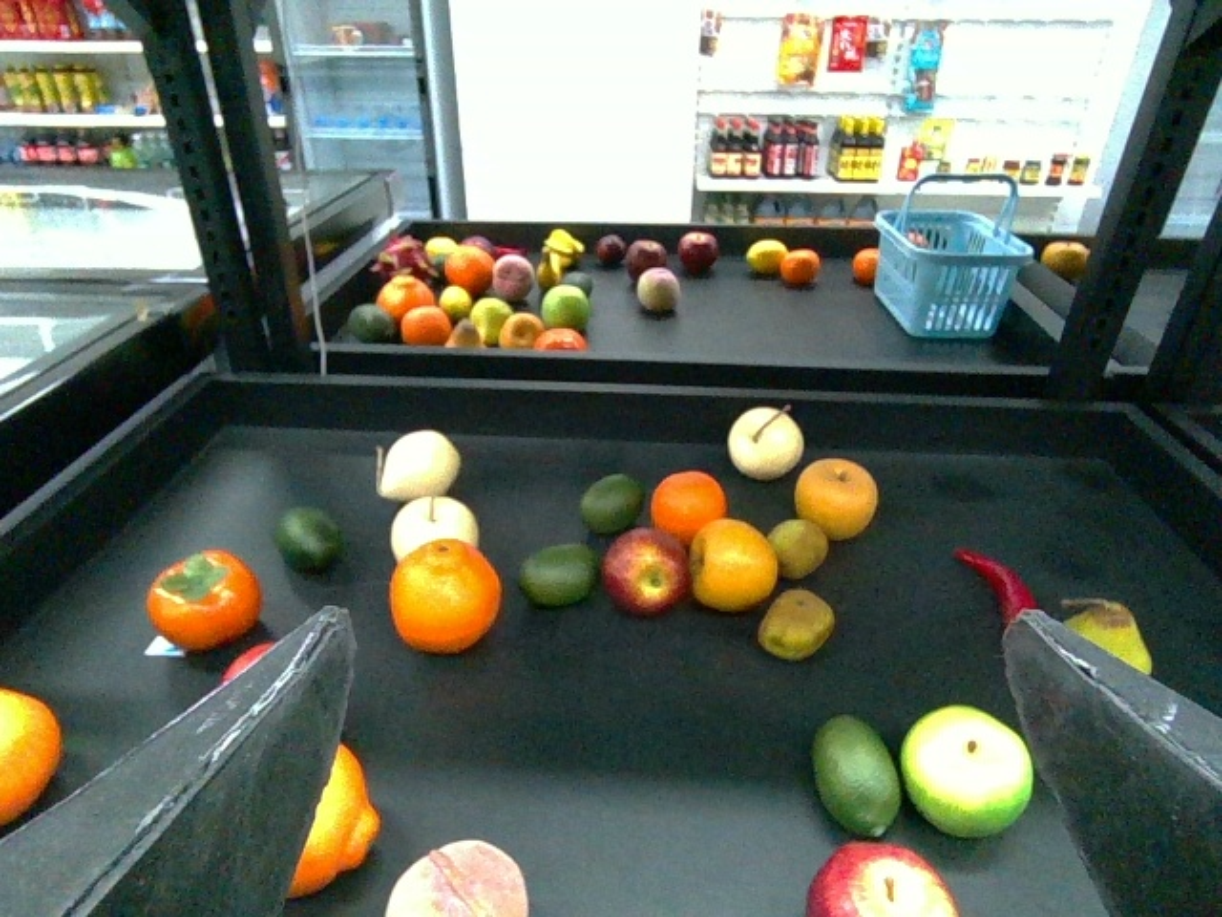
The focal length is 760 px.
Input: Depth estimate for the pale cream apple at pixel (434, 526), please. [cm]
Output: Its depth is about 71.9 cm.
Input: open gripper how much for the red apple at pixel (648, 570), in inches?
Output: 3.1 in
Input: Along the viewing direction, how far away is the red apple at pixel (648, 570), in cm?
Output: Estimated at 67.7 cm.
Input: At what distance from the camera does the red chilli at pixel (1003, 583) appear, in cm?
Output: It's 71.7 cm away.
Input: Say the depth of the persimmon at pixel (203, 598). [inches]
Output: About 24.7 in from the camera.
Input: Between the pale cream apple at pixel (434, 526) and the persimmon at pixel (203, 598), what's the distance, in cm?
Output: approx 20.2 cm
